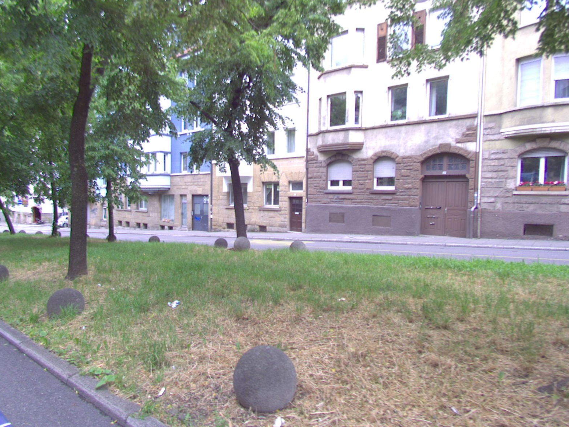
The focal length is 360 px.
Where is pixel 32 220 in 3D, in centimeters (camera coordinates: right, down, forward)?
(-3749, 110, 5173)

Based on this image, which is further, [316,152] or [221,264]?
[316,152]

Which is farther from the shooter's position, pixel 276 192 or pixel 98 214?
pixel 98 214

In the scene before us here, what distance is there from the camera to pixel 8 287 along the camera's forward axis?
21.7 feet

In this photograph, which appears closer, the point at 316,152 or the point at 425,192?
the point at 425,192

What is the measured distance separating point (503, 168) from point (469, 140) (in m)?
1.79

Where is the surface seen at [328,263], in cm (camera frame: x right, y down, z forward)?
(83, 92, 697)

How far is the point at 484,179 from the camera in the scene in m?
16.0

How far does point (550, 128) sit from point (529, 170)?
216 inches

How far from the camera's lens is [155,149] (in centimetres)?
2949

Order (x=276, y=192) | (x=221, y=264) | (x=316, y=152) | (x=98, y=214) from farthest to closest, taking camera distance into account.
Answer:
(x=98, y=214) > (x=276, y=192) > (x=316, y=152) > (x=221, y=264)

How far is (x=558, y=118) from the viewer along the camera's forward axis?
14.1 meters

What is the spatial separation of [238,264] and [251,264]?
25 centimetres

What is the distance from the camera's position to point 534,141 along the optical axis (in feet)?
49.0

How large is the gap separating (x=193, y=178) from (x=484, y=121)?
19.7m

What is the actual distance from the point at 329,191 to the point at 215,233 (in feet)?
30.5

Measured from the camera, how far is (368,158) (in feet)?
62.9

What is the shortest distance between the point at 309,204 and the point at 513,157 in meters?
10.0

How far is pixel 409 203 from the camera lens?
1797 cm

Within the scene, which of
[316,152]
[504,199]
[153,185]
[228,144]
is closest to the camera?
[228,144]

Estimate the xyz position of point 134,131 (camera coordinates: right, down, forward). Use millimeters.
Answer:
(-2502, -1326, 5923)

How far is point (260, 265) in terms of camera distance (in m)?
7.30

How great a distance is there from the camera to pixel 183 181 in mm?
28927
